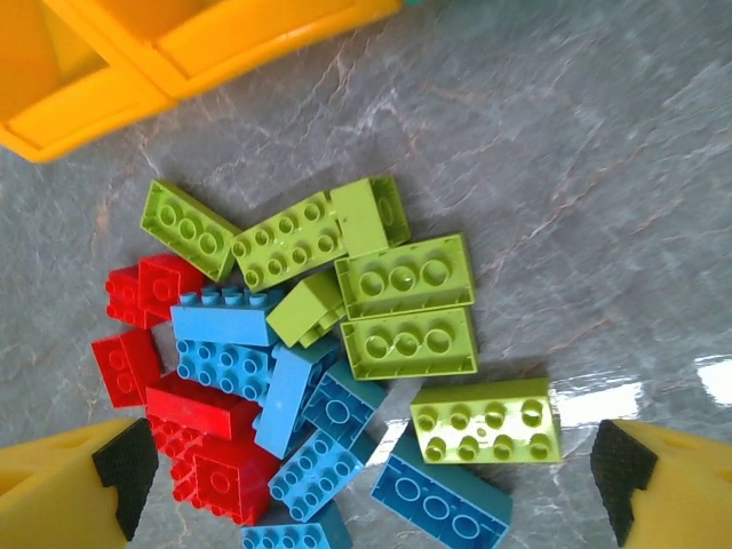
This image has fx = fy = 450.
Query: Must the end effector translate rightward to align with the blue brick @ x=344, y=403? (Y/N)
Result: N
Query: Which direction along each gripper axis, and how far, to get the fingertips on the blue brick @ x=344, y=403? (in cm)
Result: Left 1.3 centimetres, then down 8.5 centimetres, then forward 10.4 centimetres.
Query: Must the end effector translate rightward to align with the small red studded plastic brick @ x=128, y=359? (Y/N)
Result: N
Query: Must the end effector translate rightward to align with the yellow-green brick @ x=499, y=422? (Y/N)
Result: Y
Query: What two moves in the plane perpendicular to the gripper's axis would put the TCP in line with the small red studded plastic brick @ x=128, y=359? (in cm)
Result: Left 15.5 centimetres, then down 10.3 centimetres.
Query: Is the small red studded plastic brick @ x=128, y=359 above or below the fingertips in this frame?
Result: Above.
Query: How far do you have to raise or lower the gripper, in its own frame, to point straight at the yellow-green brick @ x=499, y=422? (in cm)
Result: Down 7.5 centimetres.
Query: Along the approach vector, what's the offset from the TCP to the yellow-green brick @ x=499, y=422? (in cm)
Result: Approx. 8.0 centimetres.
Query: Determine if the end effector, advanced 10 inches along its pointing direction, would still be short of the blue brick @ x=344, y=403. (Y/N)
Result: N
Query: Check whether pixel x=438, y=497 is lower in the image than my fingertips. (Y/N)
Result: Y.
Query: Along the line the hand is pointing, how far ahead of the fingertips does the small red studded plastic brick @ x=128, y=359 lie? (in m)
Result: Roughly 0.162 metres.
